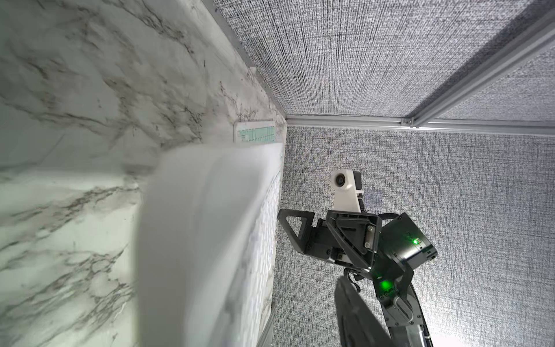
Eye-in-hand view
Query: Which of these is closer to the viewer: point (460, 149) or the mint keypad @ (257, 133)?
A. the mint keypad @ (257, 133)
B. point (460, 149)
Result: A. the mint keypad @ (257, 133)
Query: Estimate the real-world distance between the mint keypad @ (257, 133) and point (463, 84).
A. 46.2 cm
B. 19.7 cm
C. 12.9 cm
D. 30.2 cm
Result: A. 46.2 cm
Query: Camera distance of point (513, 238)?
A. 300.4 cm
B. 139.2 cm
C. 64.5 cm
D. 648.3 cm
Result: C. 64.5 cm
Query: What depth would a depth sensor at the camera report for point (199, 286)?
A. 29.7 cm
B. 47.7 cm
Result: A. 29.7 cm
Query: Please tell me whether point (272, 255) or point (463, 84) is farther from the camera.
A. point (272, 255)
B. point (463, 84)
Result: A. point (272, 255)
Query: Range to point (405, 131)?
A. 33.7 cm
B. 155.6 cm
C. 72.4 cm
Result: C. 72.4 cm
Query: Point (291, 274) — depth?
A. 149.7 cm
B. 529.2 cm
C. 281.4 cm
D. 79.6 cm
Result: D. 79.6 cm
